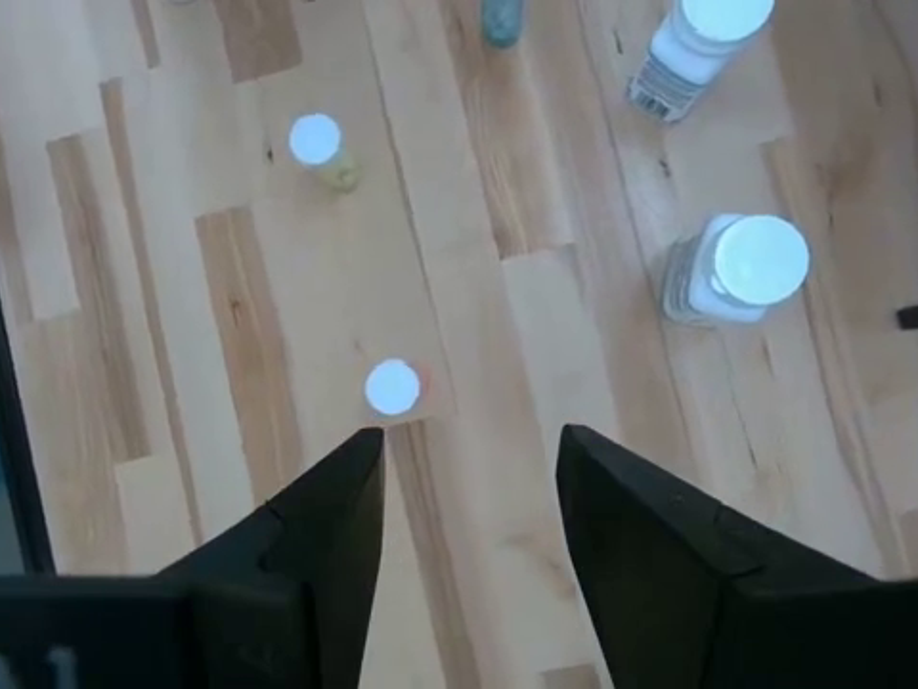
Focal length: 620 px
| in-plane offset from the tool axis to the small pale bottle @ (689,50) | right: 11.5 centimeters / up: 8.6 centimeters |
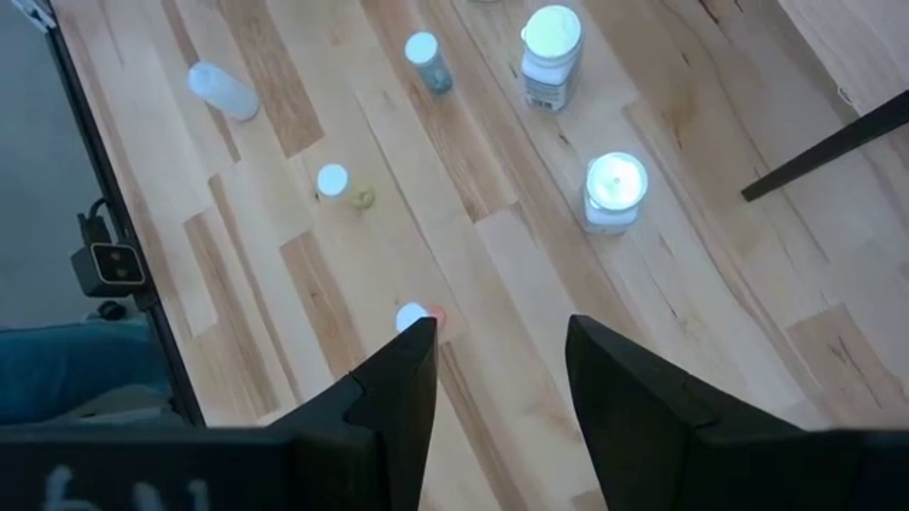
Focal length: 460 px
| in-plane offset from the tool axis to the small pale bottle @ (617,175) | right: 9.1 centimeters / up: 0.2 centimeters |
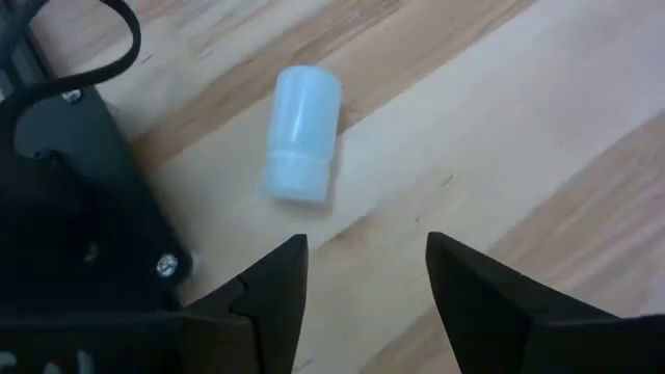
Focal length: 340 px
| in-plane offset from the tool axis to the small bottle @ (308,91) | left: 2.4 centimeters / up: 4.4 centimeters |
